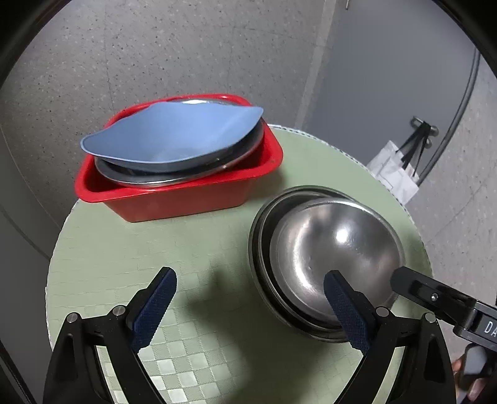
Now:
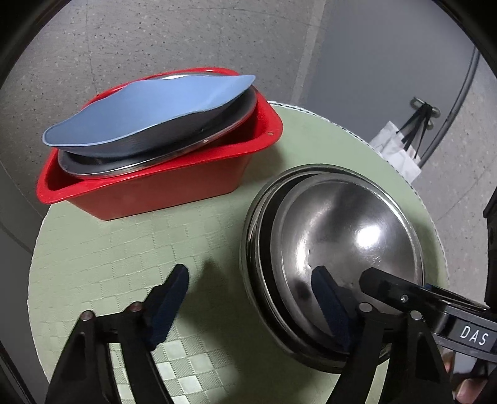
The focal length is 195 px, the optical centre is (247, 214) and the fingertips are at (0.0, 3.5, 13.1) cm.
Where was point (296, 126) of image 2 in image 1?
[297, 149]
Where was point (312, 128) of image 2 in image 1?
[312, 151]
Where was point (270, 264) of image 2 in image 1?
[270, 267]
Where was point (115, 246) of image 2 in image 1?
[140, 244]
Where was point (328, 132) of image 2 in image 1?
[326, 155]
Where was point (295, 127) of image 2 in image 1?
[296, 150]
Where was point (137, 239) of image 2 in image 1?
[160, 239]
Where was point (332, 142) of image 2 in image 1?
[330, 164]
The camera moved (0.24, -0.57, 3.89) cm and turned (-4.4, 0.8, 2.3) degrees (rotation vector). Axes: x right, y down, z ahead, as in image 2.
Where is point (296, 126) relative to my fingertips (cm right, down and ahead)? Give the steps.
Same point in image 1: (297, 149)
Lens distortion: too large to triangulate
Depth ≈ 26.7 cm
Right of the camera ≈ 7.4 cm
Down from the camera ≈ -13.3 cm
Offset = (right, down, depth) - fingertips = (7.4, -13.3, 26.7) - (0.0, 3.5, 13.1) = (7.4, -16.8, 13.6) cm
Is that point where the fingertips would close? no
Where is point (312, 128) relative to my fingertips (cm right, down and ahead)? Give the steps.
Same point in image 1: (312, 151)
Lens distortion: too large to triangulate
Depth ≈ 27.3 cm
Right of the camera ≈ 10.3 cm
Down from the camera ≈ -13.6 cm
Offset = (right, down, depth) - fingertips = (10.3, -13.6, 27.3) - (0.0, 3.5, 13.1) = (10.3, -17.1, 14.2) cm
Is that point where the fingertips would close? no
